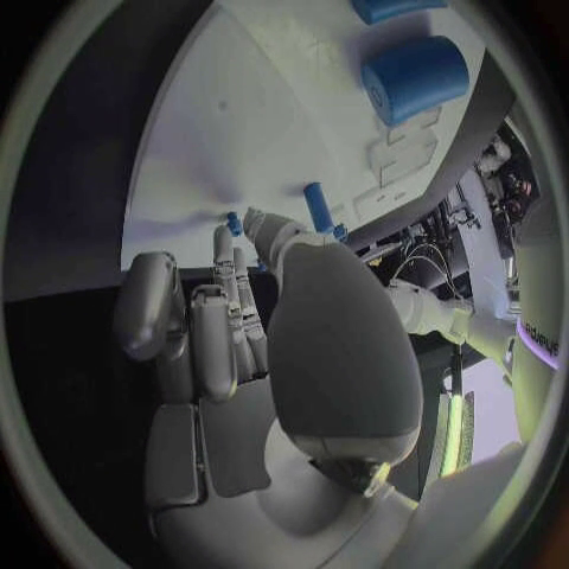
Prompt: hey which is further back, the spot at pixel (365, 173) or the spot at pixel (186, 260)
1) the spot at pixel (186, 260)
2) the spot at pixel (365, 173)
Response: 1

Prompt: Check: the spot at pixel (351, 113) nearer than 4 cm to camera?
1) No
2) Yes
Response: 1

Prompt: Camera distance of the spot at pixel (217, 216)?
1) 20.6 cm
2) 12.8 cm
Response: 2

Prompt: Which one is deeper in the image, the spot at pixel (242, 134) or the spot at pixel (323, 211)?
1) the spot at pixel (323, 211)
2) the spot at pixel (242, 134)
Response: 1

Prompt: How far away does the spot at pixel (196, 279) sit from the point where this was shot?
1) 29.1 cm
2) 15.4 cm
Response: 1

